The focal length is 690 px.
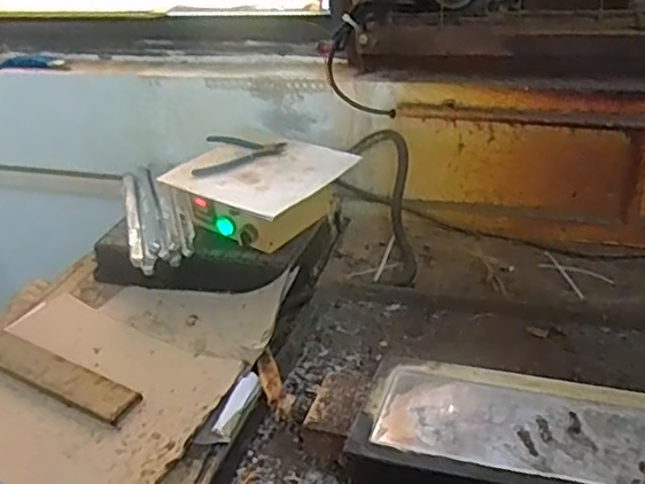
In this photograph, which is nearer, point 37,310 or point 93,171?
point 37,310

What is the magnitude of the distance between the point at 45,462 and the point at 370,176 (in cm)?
64.8

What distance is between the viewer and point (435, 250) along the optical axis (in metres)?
1.068

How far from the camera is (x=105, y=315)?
105.8cm

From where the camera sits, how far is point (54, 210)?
5.495 ft

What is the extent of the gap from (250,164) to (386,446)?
55.6 cm

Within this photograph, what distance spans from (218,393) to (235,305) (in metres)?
0.191

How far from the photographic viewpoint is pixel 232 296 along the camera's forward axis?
1.028 m

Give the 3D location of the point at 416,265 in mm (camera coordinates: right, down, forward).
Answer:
(143, 36, 1040)

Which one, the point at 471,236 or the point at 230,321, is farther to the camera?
the point at 471,236

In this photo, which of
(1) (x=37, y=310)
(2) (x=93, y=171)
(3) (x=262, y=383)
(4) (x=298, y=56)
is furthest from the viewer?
(2) (x=93, y=171)

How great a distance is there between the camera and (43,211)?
1665 millimetres

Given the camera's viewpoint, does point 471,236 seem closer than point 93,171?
Yes

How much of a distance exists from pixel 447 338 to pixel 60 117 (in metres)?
0.932

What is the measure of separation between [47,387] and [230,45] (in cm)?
64.0

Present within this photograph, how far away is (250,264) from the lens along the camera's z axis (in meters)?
1.023

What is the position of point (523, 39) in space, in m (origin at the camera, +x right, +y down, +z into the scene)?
(0.285, -0.286, 0.964)

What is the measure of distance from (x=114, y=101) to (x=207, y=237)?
405 mm

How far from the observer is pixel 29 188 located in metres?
1.606

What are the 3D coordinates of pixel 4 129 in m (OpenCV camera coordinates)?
(-0.657, -0.233, 1.458)

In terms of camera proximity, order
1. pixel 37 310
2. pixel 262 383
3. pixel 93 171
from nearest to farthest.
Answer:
pixel 262 383 → pixel 37 310 → pixel 93 171

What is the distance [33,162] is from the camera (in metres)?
1.525

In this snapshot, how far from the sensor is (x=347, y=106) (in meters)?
1.108
